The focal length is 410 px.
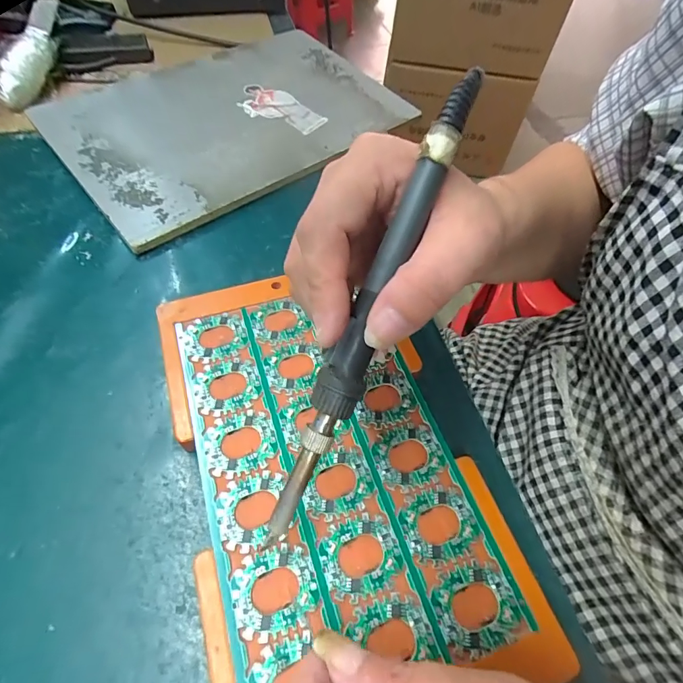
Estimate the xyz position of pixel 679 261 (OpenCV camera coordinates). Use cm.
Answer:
(14.9, -3.5, 18.2)

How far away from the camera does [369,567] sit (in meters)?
0.183

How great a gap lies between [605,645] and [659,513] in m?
0.102

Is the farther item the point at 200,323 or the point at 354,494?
the point at 200,323

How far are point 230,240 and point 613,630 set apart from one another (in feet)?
1.162

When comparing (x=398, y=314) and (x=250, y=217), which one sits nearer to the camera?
(x=398, y=314)

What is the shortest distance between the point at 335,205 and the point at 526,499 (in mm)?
245

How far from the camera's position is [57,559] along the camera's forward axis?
0.627 feet

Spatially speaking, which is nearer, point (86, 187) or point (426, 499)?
point (426, 499)

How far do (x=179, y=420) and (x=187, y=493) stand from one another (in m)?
0.037

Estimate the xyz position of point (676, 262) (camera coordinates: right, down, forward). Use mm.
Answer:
(149, -35, 183)

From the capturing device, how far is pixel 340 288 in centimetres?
15.0

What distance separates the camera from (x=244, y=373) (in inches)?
9.12

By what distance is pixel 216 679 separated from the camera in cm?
15.8

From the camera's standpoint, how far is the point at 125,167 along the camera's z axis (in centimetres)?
33.4

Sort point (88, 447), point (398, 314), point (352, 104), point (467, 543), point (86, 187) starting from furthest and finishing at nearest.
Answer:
point (352, 104), point (86, 187), point (88, 447), point (467, 543), point (398, 314)

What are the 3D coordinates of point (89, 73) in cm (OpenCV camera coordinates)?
(-25.1, -26.7, 41.2)

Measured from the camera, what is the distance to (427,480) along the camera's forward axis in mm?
204

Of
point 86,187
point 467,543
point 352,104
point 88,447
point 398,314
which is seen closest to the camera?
point 398,314

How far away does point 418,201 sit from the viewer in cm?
15.8

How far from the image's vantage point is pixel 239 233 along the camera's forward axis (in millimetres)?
317

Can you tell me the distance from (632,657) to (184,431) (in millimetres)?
283

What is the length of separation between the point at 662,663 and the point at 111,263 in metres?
0.417
